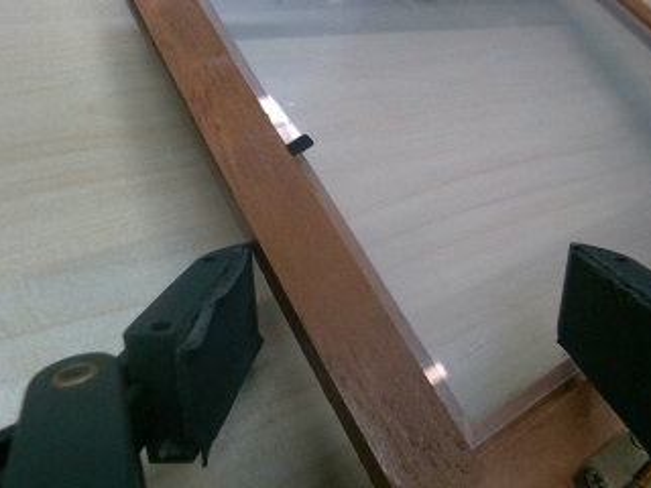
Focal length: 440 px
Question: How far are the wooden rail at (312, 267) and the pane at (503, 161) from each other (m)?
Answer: About 0.132m apart.

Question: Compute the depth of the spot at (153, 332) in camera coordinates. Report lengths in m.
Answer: The camera is 0.064m from the spot at (153, 332).

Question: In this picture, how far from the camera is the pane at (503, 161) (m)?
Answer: Depth: 0.183m.

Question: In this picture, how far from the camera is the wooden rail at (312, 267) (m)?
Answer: I'd say 0.085m.

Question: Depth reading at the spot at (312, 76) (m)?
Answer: That's 0.171m.

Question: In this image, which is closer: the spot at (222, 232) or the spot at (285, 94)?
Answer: Should be the spot at (222, 232).

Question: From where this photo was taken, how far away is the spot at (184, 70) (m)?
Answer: Around 0.105m.

